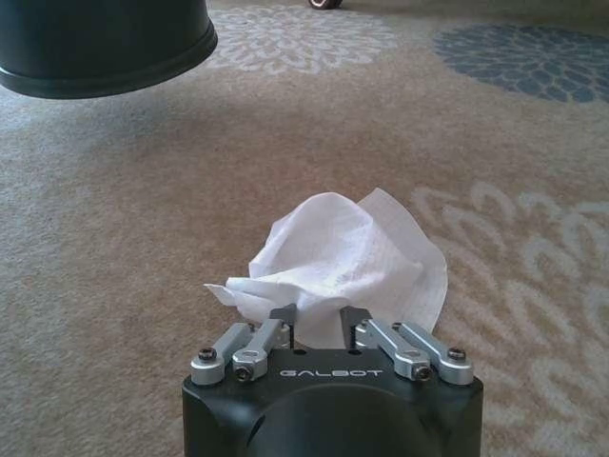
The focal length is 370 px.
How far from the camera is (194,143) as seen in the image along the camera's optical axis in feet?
1.317

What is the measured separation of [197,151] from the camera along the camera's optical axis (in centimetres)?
39.0

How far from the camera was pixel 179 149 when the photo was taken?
15.47 inches

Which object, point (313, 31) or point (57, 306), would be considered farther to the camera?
point (313, 31)

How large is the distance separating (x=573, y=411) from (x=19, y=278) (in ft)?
1.170

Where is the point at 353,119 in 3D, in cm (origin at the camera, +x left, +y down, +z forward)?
(-6.4, -13.3, 44.3)

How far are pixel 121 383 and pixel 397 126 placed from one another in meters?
0.371

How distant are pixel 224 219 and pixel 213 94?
25.7 centimetres

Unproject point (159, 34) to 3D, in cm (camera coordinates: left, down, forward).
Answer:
(12.5, -17.4, 32.9)

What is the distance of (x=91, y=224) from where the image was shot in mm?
307

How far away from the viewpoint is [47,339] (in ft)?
0.747

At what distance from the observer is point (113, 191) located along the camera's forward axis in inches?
13.32

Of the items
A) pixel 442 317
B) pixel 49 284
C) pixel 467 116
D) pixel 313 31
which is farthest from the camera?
pixel 313 31

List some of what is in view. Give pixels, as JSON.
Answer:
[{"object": "crumpled white paper", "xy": [339, 263]}]

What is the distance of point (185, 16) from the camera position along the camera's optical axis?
34.3 centimetres

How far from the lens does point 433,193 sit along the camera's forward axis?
33.6 centimetres

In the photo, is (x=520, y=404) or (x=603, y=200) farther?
(x=603, y=200)

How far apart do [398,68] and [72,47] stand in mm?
437
